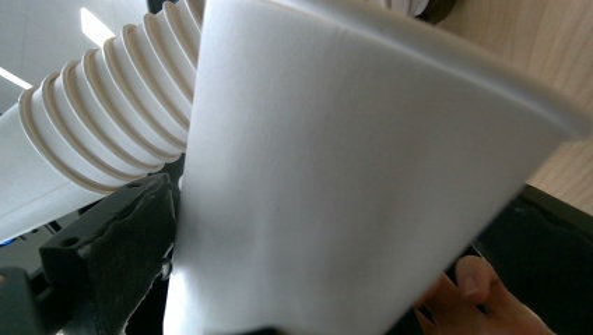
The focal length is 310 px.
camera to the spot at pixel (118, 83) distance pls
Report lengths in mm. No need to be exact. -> 167
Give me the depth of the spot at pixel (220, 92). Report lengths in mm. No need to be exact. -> 55
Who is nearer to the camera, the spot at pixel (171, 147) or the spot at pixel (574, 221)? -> spot at pixel (574, 221)
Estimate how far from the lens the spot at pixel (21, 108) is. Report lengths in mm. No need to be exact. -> 177
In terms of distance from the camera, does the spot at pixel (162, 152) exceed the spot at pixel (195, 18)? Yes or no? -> yes
